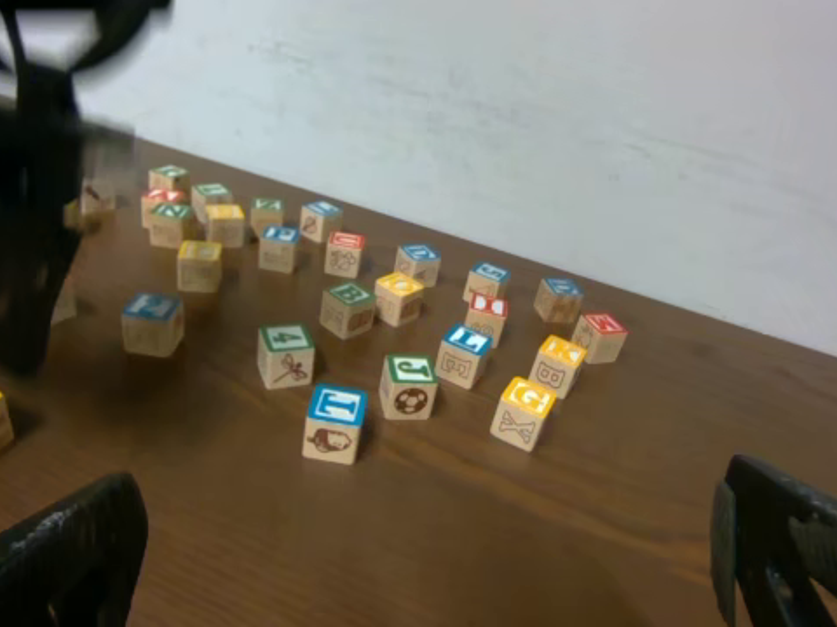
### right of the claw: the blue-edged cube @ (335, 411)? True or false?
False

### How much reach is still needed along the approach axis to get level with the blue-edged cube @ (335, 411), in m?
0.191 m along the approach axis.

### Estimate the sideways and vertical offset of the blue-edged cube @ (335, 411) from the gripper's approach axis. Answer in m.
Move the gripper 0.049 m left and 0.111 m down.

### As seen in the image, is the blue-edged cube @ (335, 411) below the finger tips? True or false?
False.

